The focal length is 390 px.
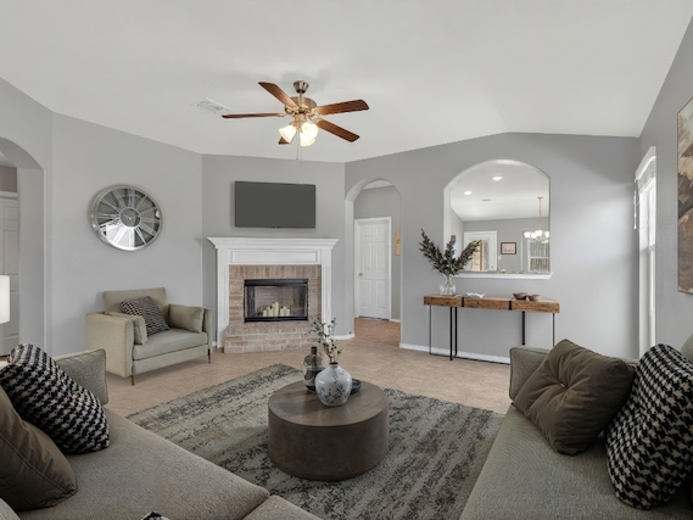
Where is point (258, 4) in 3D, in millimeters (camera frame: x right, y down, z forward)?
(-497, -1453, 2207)

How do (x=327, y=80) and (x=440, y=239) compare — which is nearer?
(x=327, y=80)

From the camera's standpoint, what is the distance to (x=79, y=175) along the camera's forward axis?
393 centimetres

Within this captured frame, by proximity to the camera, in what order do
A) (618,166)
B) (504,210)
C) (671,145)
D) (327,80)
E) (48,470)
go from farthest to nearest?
(504,210) → (618,166) → (327,80) → (671,145) → (48,470)

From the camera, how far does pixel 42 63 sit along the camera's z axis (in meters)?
2.88

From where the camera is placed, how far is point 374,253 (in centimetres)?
749

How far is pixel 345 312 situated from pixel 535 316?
8.07 feet

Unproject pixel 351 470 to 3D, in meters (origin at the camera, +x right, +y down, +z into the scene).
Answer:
(0.03, 1.09, 2.01)

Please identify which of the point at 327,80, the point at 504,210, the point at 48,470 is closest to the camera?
the point at 48,470

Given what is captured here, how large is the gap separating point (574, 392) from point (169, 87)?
3.53 m

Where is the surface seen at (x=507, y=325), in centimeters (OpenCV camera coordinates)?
(179, 73, 427)

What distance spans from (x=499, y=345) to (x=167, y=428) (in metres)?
3.37

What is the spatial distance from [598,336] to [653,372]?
2.94 m

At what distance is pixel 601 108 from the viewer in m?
3.24

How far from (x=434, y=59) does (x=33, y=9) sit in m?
2.50

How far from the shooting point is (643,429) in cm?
121

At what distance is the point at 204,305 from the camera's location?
509 cm

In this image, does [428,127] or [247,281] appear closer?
[428,127]

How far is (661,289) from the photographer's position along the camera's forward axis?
271 cm

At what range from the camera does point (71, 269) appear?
12.8 feet

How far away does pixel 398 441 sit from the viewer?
8.03 feet

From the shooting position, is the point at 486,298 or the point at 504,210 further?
the point at 504,210

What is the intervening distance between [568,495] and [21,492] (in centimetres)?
167
